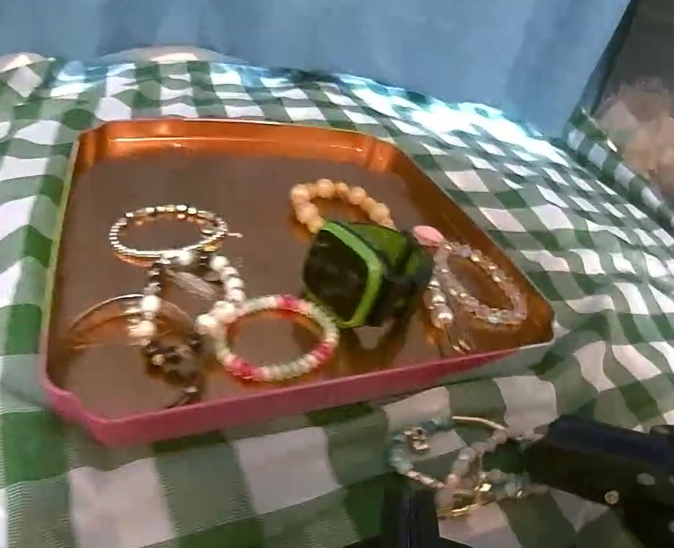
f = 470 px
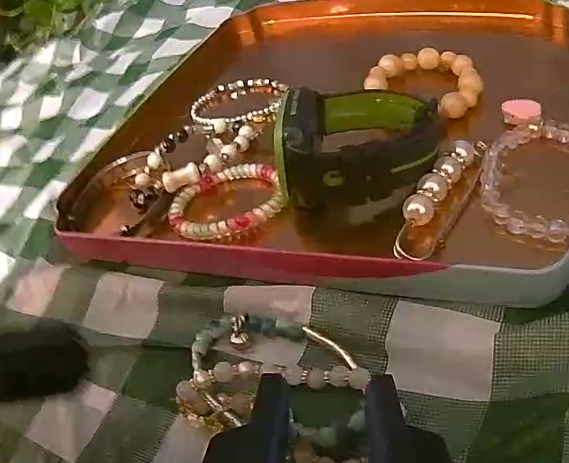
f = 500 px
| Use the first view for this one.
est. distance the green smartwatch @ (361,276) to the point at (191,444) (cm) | 10 |
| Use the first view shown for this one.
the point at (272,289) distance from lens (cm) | 23 |
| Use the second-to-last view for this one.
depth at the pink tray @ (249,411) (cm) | 16 |
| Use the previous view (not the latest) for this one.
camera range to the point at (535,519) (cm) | 16 |
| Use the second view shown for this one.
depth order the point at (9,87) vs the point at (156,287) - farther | point at (9,87) |
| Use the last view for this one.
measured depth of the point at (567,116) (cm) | 21 |
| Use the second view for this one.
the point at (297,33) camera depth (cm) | 36 |
